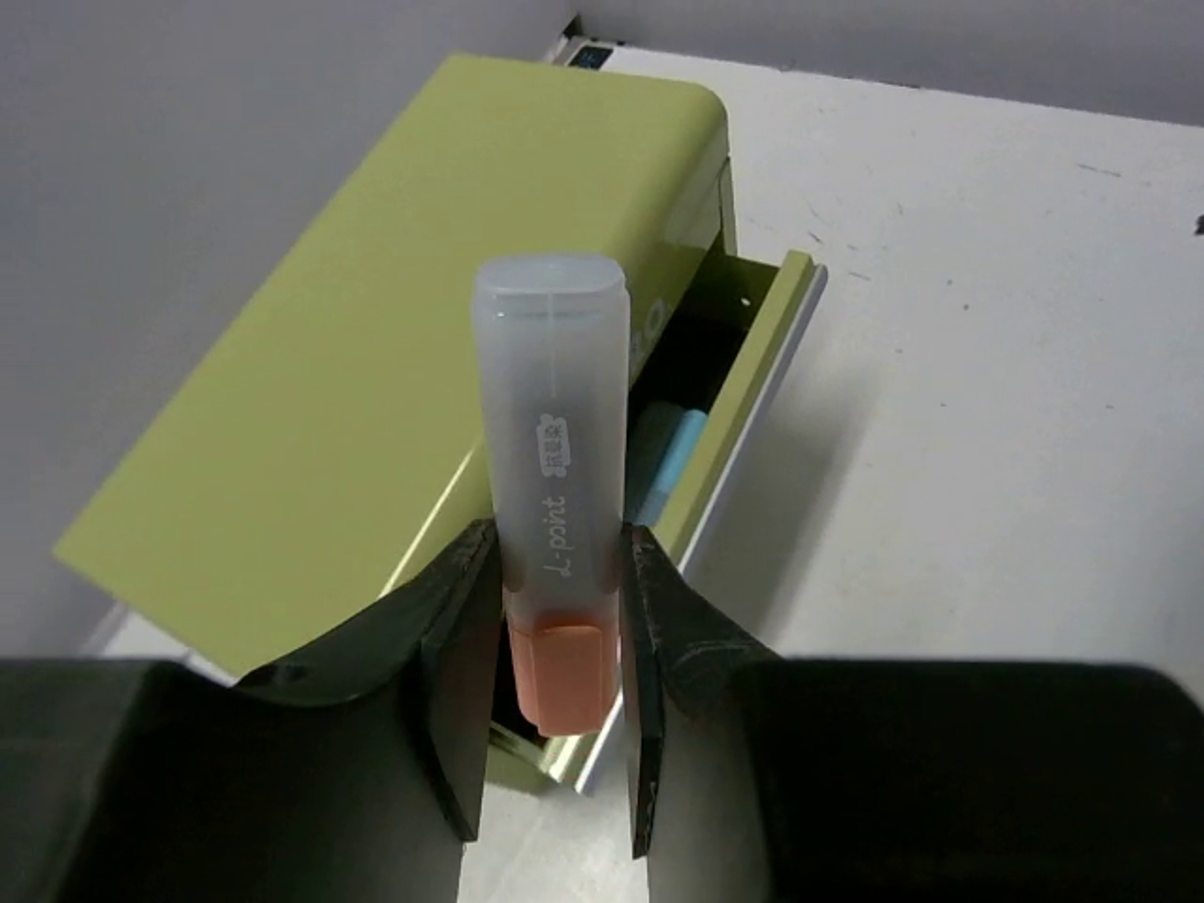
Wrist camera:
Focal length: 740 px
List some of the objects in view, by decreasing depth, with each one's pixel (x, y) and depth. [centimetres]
light blue object: [653, 431]; 35.0 cm
light blue object: [672, 465]; 33.6 cm

